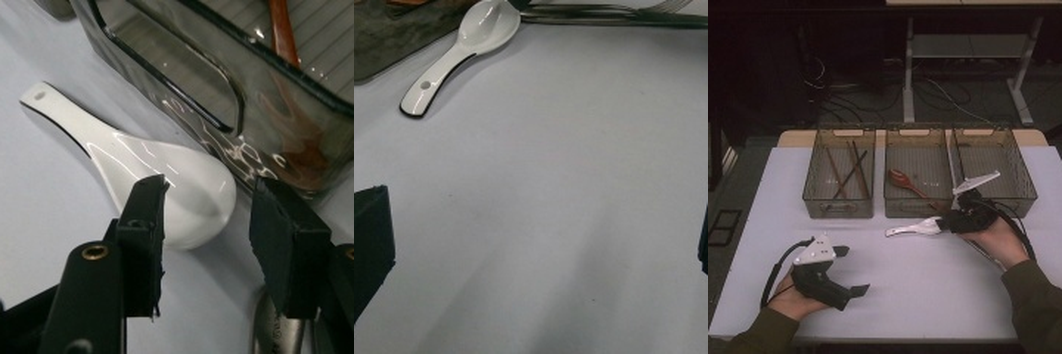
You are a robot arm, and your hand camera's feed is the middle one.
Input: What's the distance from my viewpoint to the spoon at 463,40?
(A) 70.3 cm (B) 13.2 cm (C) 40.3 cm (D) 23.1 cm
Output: (D)
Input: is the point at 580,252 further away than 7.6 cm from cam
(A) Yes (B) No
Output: (A)
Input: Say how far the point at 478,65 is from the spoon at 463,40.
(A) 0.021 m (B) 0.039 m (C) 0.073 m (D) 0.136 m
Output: (A)
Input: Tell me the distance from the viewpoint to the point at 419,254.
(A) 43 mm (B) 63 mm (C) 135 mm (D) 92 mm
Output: (C)
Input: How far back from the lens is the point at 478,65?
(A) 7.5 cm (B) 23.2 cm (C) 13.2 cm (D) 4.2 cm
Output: (B)
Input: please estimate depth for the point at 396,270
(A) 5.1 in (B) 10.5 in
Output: (A)
